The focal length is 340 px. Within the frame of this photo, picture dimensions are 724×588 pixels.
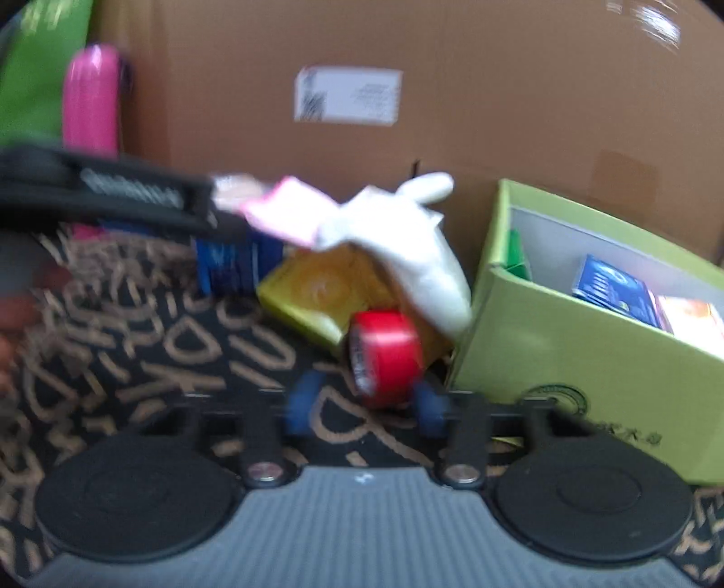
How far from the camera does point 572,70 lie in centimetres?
16.2

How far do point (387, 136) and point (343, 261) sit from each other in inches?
4.03

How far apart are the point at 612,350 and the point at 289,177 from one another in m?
0.254

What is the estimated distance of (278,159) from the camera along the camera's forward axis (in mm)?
254

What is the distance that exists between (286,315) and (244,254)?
1.87 inches

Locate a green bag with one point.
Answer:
(41, 68)

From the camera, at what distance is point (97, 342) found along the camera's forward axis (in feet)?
0.572

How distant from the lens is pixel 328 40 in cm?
19.2

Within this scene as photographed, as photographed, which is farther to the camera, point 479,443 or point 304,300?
point 304,300

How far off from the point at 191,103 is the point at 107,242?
6.77 inches

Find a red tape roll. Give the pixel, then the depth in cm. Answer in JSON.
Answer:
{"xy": [385, 358], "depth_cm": 14.0}

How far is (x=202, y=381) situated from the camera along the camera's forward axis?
16.8 cm

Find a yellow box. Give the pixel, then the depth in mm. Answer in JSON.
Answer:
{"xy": [326, 290], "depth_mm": 203}

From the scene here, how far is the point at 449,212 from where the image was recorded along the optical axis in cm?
24.8

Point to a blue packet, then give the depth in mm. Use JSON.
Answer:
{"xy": [611, 290], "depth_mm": 166}

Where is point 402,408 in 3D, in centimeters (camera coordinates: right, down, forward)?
(1.9, 5.6, 16.8)

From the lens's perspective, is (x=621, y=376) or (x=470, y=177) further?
(x=470, y=177)

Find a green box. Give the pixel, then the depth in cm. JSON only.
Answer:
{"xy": [566, 353], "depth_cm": 10.2}

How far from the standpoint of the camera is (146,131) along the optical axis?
260mm

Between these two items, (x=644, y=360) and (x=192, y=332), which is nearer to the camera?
(x=644, y=360)

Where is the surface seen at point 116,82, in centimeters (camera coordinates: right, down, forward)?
(-25.1, -22.1, 21.4)

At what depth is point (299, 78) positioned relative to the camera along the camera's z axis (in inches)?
8.38
